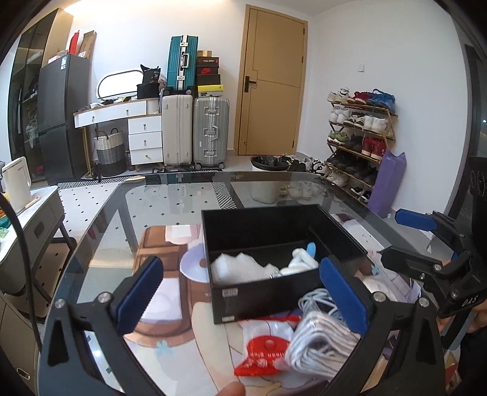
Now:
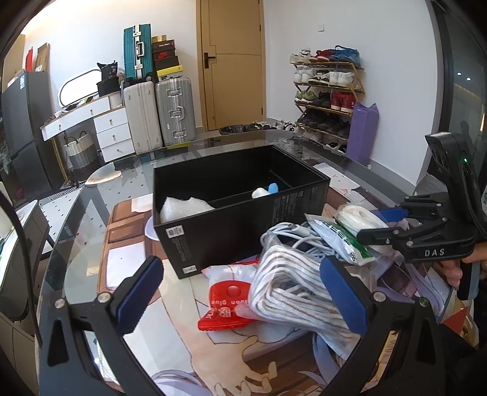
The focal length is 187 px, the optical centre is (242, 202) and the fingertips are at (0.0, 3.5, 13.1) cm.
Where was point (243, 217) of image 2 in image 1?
[288, 282]
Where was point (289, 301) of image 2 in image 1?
[320, 359]
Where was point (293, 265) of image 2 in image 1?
[328, 331]
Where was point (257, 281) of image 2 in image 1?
[296, 343]
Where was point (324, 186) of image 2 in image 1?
[360, 259]
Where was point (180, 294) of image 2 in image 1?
[215, 338]
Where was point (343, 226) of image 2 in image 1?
[367, 290]
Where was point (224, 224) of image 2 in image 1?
[271, 288]
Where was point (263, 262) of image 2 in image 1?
[303, 326]
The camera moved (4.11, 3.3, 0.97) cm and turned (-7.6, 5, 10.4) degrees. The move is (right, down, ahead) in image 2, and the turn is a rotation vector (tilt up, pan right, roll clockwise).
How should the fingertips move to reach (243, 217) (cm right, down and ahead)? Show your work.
Match in image 1: (288, 282)
Lens distortion: too large to triangulate
Estimated depth ≈ 15.9 cm
Right of the camera = (x - centre x) * depth / focal length = (243 - 242) * 15.9 / 187 = 0.1 cm
Down from the camera = (y - centre y) * depth / focal length = (217 - 202) * 15.9 / 187 = 1.3 cm
Offset = (right, down, depth) - fingertips = (0.1, 1.3, 15.9) - (0.0, 3.5, 13.1) = (0.1, -2.2, 2.8) cm
Would closing now pinch that exact spot? no
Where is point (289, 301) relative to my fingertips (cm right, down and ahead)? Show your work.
Match in image 1: (320, 359)
Lens distortion: too large to triangulate
Estimated depth ≈ 10.8 cm
Right of the camera ≈ 3.1 cm
Down from the camera ≈ 6.5 cm
Offset = (right, down, depth) - fingertips = (3.1, 6.5, 10.8) - (0.0, 3.5, 13.1) = (3.1, 3.0, -2.3) cm
Would closing now pinch that exact spot? no
